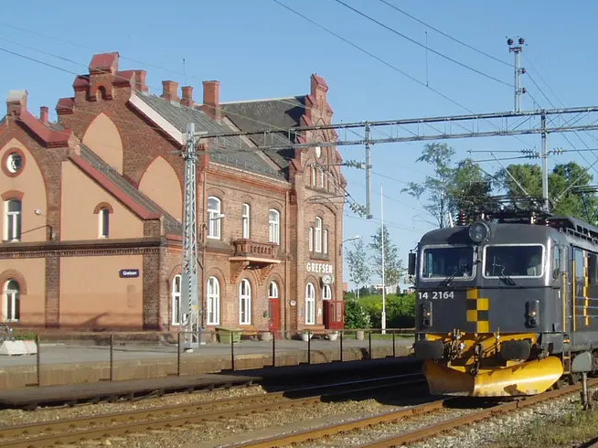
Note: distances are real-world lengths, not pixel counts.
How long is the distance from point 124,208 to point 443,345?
24.3m

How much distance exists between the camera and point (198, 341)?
1197 inches

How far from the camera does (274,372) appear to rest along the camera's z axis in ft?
78.3

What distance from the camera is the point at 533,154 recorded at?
29248 mm

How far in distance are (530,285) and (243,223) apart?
89.2 feet

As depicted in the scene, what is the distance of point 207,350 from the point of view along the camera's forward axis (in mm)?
31684

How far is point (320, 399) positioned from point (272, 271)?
2450 centimetres

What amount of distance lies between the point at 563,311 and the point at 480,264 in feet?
5.88

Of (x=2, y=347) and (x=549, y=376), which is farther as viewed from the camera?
(x=2, y=347)

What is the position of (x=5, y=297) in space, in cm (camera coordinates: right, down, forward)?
(-1260, 321, 4052)

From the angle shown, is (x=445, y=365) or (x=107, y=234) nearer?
(x=445, y=365)

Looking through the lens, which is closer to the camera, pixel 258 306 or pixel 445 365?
pixel 445 365

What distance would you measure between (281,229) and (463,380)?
2899cm

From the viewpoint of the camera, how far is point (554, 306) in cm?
1601

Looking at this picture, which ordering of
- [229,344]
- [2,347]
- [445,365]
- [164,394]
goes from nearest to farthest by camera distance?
[445,365] → [164,394] → [2,347] → [229,344]

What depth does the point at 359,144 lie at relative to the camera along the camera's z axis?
2688 centimetres

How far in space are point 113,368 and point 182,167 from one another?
1666cm

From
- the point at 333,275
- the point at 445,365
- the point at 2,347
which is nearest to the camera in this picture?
the point at 445,365

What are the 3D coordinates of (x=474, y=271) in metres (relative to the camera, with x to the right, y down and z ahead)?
(3.23, 0.87, 16.55)

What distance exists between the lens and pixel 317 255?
46.6m

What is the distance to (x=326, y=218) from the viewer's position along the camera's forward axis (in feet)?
158

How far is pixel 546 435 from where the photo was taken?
12525 mm

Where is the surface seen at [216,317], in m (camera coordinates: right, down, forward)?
(-3.53, 4.05, 39.49)
